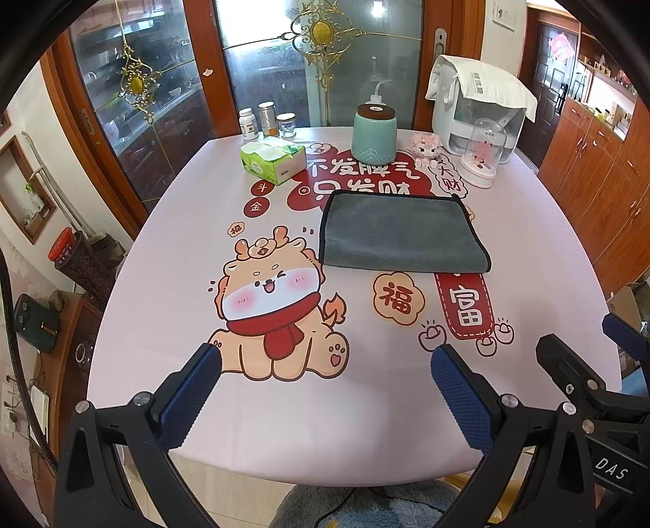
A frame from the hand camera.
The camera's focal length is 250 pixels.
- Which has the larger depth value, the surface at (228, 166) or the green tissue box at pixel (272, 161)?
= surface at (228, 166)
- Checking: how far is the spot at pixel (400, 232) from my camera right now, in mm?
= 427
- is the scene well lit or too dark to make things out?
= well lit
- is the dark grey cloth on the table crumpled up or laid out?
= laid out flat
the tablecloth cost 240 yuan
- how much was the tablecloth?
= 240 yuan
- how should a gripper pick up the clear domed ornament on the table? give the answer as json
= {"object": "clear domed ornament", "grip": "gently around the sides", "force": "light", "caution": "keep it upright and don't squeeze hard, the dome may be fragile"}
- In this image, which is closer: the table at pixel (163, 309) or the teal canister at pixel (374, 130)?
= table
